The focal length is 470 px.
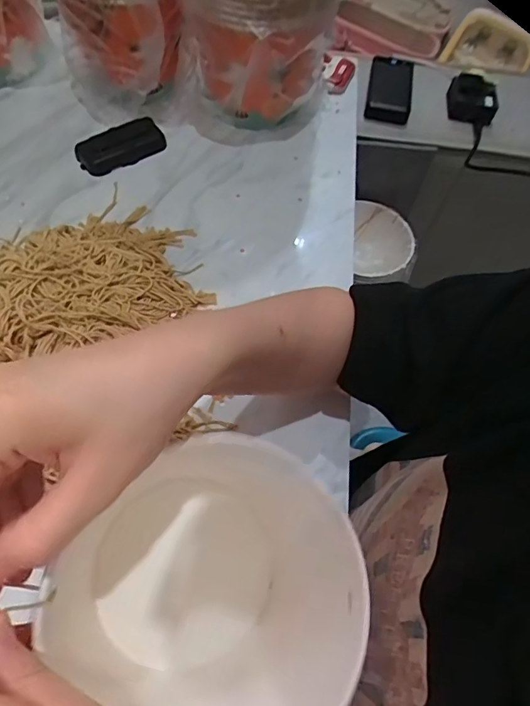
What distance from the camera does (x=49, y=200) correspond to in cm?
55.4

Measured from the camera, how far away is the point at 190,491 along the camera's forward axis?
37.1cm

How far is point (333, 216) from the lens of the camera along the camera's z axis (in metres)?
0.56

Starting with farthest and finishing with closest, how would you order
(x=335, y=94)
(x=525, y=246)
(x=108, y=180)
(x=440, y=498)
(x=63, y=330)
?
(x=525, y=246) > (x=335, y=94) > (x=108, y=180) > (x=63, y=330) > (x=440, y=498)

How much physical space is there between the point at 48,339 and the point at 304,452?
23.9 centimetres

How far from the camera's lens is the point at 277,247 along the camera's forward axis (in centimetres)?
53.8

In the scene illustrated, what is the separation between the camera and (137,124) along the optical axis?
57.4cm

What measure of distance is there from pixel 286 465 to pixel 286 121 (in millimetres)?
453

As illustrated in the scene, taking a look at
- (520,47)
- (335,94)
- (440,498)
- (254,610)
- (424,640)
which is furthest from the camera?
(520,47)

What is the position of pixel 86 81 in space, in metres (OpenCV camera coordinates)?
(-0.229, -0.348, 0.608)

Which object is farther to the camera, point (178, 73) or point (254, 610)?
point (178, 73)

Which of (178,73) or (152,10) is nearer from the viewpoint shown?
(152,10)

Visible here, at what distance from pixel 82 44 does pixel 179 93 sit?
0.14 m

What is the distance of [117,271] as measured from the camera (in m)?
0.46

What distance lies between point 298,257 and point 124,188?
22.3 centimetres

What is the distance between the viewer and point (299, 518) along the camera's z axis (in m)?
0.38

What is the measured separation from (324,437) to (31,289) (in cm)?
28.8

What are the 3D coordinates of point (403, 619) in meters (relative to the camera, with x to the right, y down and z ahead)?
(0.079, 0.152, 0.269)

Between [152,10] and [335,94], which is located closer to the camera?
[152,10]

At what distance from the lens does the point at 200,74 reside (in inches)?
21.80

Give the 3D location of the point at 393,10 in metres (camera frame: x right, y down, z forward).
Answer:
(0.291, -0.777, 1.077)

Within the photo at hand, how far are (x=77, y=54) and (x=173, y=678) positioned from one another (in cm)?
67.8

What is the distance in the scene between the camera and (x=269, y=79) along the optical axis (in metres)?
0.55
